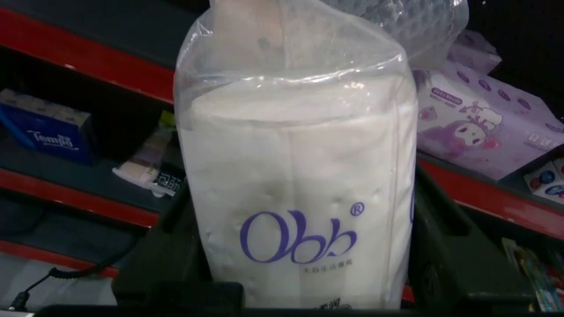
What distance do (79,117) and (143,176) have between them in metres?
0.172

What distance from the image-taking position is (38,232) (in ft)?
2.882

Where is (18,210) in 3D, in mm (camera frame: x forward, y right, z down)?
(891, -836, 169)

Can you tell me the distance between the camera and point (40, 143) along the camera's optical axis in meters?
0.604

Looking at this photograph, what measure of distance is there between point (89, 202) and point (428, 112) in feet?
2.269

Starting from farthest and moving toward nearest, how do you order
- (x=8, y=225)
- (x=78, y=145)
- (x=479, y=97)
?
(x=8, y=225), (x=78, y=145), (x=479, y=97)

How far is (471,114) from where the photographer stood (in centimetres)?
29.5

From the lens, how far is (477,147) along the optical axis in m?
0.327

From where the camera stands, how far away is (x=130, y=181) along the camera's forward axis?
0.657m

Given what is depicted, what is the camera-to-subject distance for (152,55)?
316 millimetres

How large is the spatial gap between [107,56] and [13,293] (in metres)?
0.966

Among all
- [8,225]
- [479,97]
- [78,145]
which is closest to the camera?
[479,97]

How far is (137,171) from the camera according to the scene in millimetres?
648

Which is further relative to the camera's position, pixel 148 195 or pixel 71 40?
pixel 148 195

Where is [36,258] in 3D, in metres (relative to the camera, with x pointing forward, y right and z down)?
(0.879, -0.767, 0.316)

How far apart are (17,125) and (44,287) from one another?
0.596 meters

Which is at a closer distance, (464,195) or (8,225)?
(464,195)

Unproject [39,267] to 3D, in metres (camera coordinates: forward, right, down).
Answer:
(0.892, -0.769, 0.348)

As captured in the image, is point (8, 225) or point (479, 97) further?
point (8, 225)

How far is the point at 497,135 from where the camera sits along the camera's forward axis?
0.310m

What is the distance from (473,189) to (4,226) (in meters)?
1.213

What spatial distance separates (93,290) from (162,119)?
0.621 metres

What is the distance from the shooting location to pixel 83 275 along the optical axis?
88.2 cm
